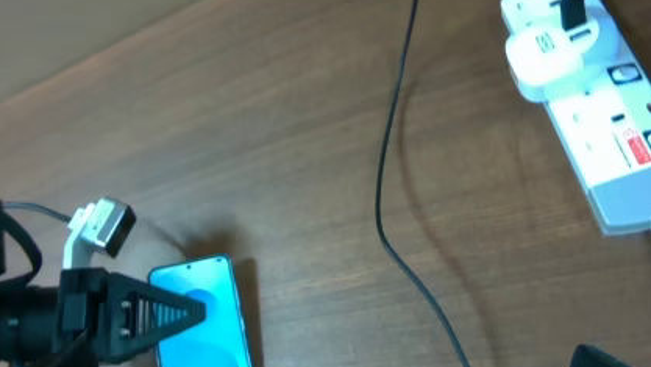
- Camera-to-pixel (420, 21) range?
a: 46.0 centimeters
b: 26.0 centimeters
- a
- Compute the depth of pixel (416, 294) in camera coordinates.
a: 37.5 centimeters
b: 91.2 centimeters
c: 58.5 centimeters
- a
- Could you estimate how far pixel (24, 359) is from the camera?
a: 35.7 centimeters
b: 346.4 centimeters
c: 162.4 centimeters
d: 76.1 centimeters
- a
- quick check: pixel (74, 130) or pixel (467, 216) closer to cam?
a: pixel (467, 216)
b: pixel (74, 130)
- a
- Can you tell how much farther the camera is from pixel (217, 133) than from pixel (345, 258)?
a: 11.1 centimeters
b: 15.9 centimeters
c: 7.7 centimeters
- a
- In three-dimensional space, how far apart are pixel (217, 133) and pixel (467, 216)?
a: 13.4 centimeters
b: 27.0 centimeters
c: 3.3 centimeters
d: 6.6 centimeters
- b
